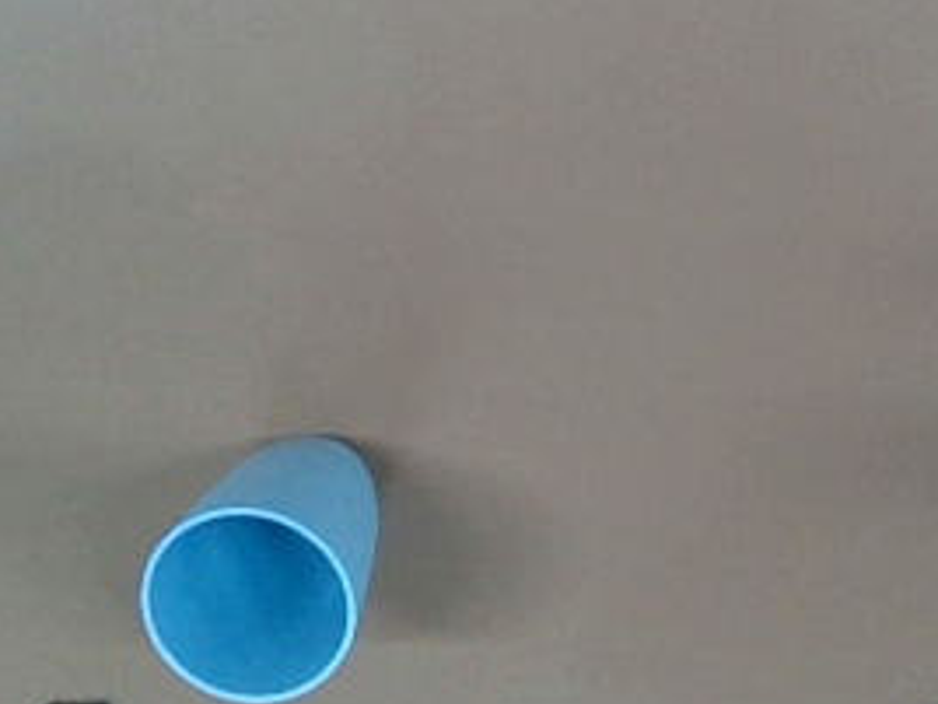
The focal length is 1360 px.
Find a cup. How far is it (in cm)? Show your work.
Position in the image: (253, 586)
Edge pixels: (177, 675), (370, 481)
Size in pixels = √((370 − 177)² + (675 − 481)²) = 274 px
Physical size ≈ 10.4 cm
Distance = focal length × physical size ÷ size in pixels = 1360 × 10.4 ÷ 274 = 51.6 cm
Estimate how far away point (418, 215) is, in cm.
56.3
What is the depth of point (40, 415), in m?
0.585
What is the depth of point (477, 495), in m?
0.591
